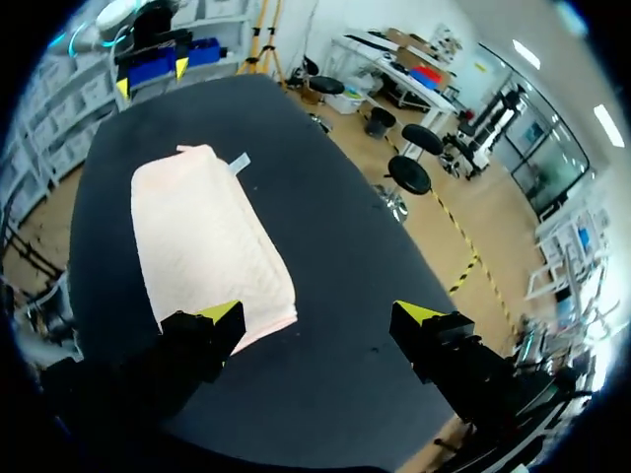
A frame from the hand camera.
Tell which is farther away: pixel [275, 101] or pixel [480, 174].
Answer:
pixel [480, 174]
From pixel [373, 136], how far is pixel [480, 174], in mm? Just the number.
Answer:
1819
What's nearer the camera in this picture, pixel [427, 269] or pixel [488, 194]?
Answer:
pixel [427, 269]
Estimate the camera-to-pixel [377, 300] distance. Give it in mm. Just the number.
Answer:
309
